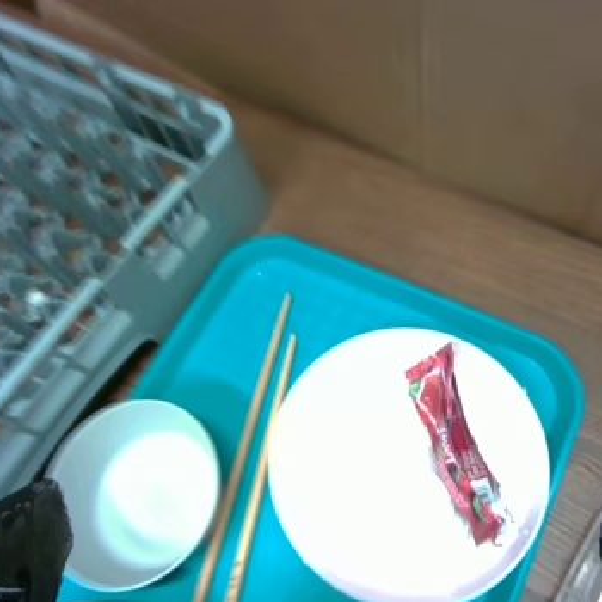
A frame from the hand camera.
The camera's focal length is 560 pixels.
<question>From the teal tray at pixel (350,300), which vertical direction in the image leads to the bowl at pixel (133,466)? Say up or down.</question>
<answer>Down</answer>
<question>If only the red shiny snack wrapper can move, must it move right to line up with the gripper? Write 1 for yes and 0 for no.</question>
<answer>0</answer>
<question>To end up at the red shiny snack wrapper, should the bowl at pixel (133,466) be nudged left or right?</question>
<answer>Right</answer>
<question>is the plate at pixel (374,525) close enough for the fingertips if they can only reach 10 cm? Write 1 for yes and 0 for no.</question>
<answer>0</answer>
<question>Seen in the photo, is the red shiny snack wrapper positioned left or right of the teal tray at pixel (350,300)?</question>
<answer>Right</answer>
